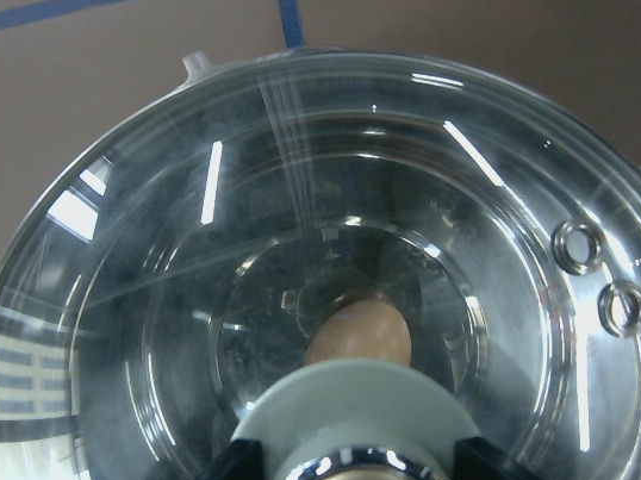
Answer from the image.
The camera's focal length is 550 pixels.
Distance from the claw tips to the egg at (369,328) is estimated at 3.2 in.
